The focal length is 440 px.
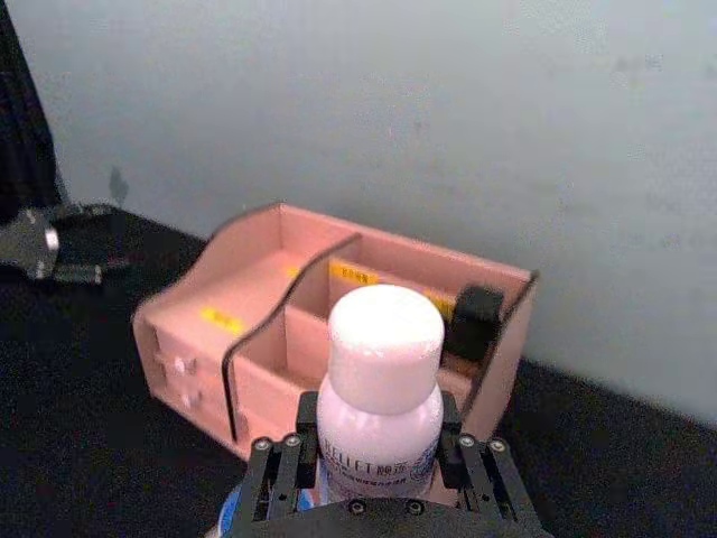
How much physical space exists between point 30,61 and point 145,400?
30.80 inches

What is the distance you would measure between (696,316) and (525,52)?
0.895 feet

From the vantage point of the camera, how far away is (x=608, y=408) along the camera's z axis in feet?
1.332

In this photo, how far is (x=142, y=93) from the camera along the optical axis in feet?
2.231

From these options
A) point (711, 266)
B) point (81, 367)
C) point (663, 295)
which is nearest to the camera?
point (711, 266)

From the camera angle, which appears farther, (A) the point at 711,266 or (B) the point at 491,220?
(B) the point at 491,220

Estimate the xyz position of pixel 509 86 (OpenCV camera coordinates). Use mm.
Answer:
(138, -164, 394)

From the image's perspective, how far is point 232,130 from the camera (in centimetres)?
60.3

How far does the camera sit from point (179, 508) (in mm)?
313

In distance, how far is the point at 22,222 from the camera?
0.393m

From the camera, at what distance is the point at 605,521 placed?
0.309 meters

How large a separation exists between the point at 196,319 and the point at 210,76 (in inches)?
14.74

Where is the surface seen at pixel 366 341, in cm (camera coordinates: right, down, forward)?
(0.3, 1.8, 11.2)

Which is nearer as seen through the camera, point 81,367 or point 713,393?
point 713,393

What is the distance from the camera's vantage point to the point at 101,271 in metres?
0.385

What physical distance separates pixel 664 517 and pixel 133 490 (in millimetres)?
386

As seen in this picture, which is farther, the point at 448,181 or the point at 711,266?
the point at 448,181

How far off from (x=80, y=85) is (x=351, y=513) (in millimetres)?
905

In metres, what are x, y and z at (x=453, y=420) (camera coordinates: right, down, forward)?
(0.032, 0.050, 0.145)

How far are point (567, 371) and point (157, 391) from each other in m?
0.412

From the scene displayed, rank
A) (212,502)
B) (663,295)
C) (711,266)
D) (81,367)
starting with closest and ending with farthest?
(212,502), (711,266), (663,295), (81,367)

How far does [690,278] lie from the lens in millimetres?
372

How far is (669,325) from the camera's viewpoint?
39.4 centimetres
